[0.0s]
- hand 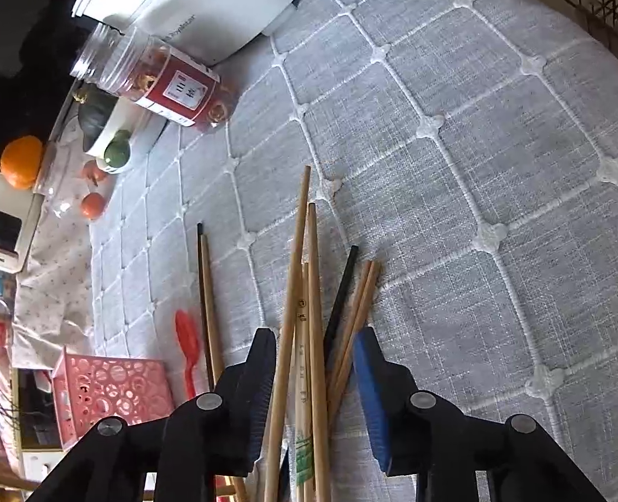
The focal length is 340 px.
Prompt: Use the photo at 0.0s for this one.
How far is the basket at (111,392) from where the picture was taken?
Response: 22.0 centimeters.

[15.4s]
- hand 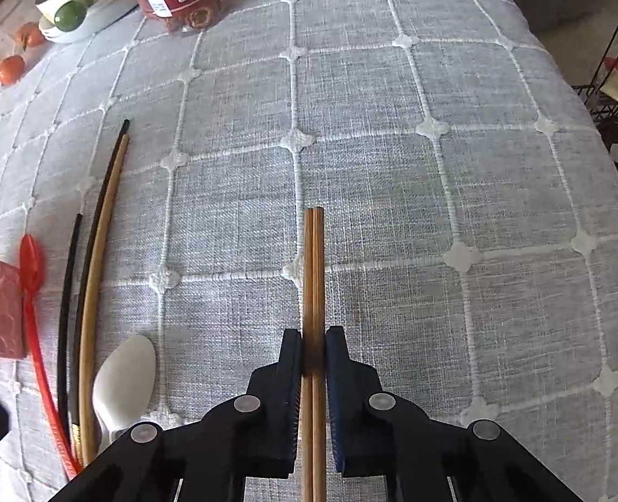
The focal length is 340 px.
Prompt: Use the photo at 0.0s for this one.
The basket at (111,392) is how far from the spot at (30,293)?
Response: 57.8 centimeters.

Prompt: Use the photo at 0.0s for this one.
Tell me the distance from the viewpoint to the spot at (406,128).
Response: 17.4 centimeters.

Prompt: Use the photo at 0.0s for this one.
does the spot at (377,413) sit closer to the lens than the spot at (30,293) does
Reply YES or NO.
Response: YES.

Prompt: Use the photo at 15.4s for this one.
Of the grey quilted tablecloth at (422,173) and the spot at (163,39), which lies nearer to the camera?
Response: The grey quilted tablecloth at (422,173).

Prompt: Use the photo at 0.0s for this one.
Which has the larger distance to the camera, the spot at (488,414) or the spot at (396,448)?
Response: The spot at (488,414).

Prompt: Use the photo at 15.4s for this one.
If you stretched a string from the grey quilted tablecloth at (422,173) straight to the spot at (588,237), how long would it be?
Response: 9.5 centimeters.

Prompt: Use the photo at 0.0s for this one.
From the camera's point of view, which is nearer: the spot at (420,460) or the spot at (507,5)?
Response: The spot at (420,460).

